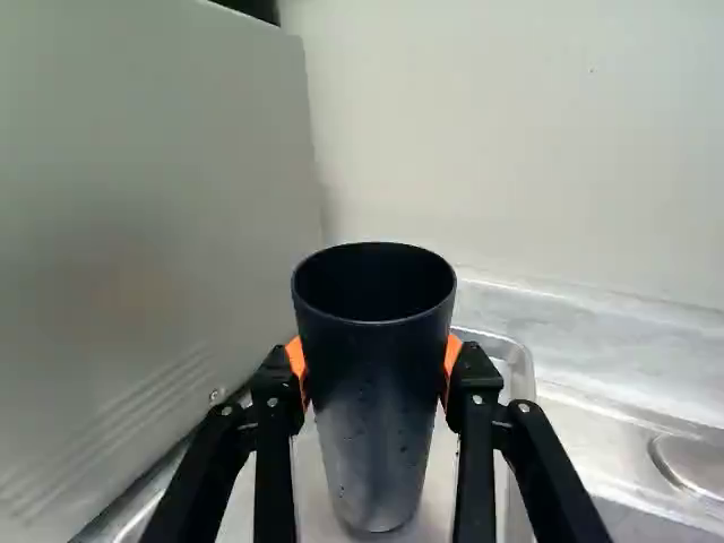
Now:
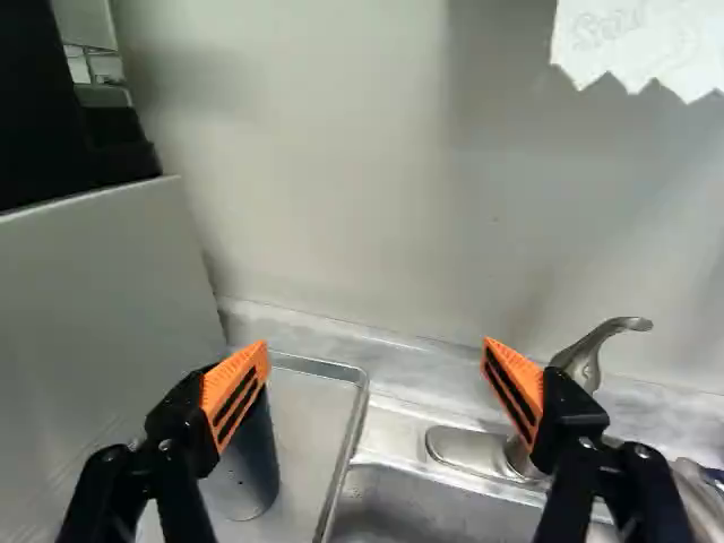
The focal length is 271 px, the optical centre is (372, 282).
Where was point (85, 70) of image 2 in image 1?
out of view
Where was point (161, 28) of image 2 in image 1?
out of view
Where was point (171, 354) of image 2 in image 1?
[270, 284]
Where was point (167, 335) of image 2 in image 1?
[268, 254]
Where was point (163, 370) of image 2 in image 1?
[259, 302]
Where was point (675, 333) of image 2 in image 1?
out of view
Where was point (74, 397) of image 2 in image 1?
[143, 296]
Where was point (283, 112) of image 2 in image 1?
out of view
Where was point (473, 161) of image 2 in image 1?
out of view
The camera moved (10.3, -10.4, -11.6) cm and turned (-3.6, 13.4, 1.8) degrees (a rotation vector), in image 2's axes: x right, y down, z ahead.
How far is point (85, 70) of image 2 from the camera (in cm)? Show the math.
Same point in image 1: out of view, so can't triangulate
Depth ≈ 23.3 cm
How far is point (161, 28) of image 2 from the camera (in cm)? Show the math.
Same point in image 1: out of view, so can't triangulate
Depth ≈ 30.5 cm
